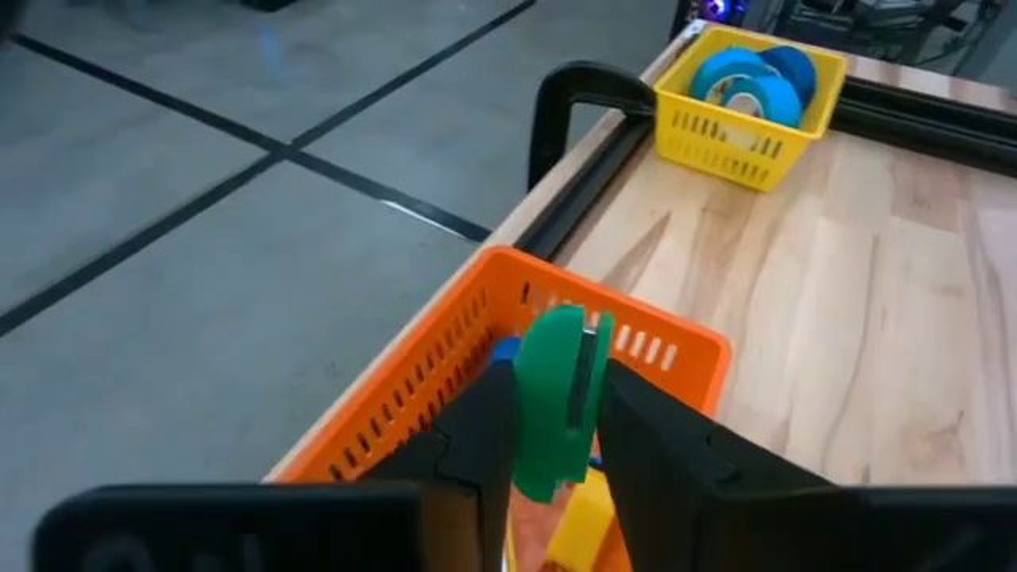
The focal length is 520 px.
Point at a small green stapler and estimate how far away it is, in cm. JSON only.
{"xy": [556, 374], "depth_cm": 10.4}
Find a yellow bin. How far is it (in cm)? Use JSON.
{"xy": [723, 151], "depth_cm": 36.5}
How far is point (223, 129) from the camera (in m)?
1.972
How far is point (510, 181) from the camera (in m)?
1.806
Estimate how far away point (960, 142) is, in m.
0.410
